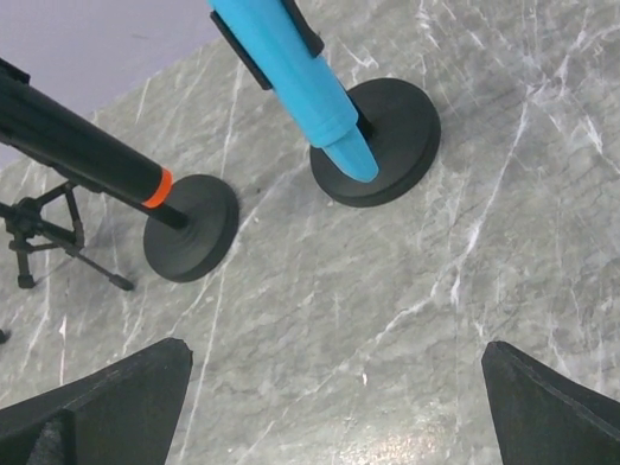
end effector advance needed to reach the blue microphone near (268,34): 17cm
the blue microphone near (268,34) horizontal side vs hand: left
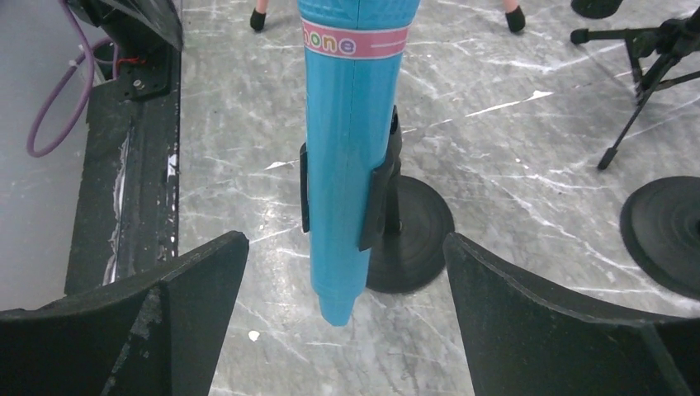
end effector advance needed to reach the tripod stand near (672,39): 22cm
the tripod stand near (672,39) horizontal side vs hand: right
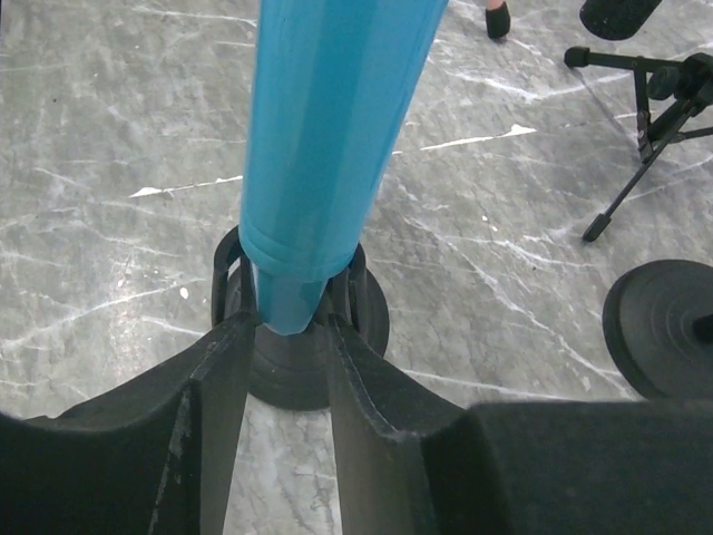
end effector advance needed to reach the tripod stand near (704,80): 21cm
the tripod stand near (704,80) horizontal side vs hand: right
